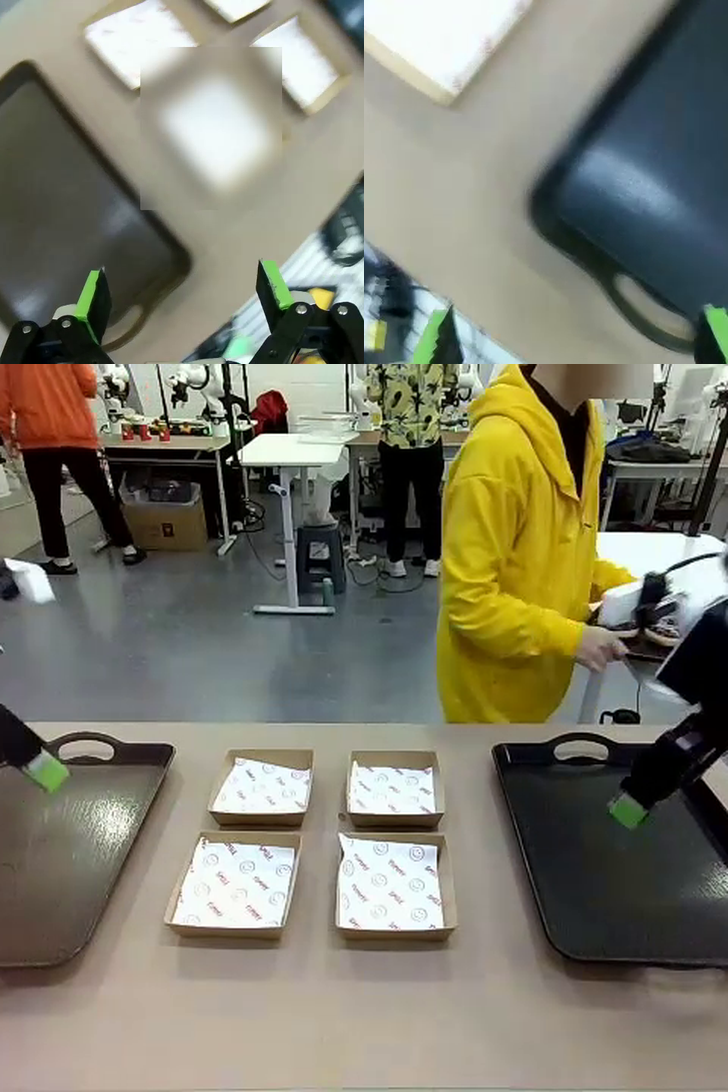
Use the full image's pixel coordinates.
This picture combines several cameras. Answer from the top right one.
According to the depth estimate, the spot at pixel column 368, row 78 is 37.8 cm from the camera.
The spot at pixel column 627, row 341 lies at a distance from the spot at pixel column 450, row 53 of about 30.1 cm.
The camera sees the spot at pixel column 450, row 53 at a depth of 37.2 cm.
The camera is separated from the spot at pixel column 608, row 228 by 36.5 cm.
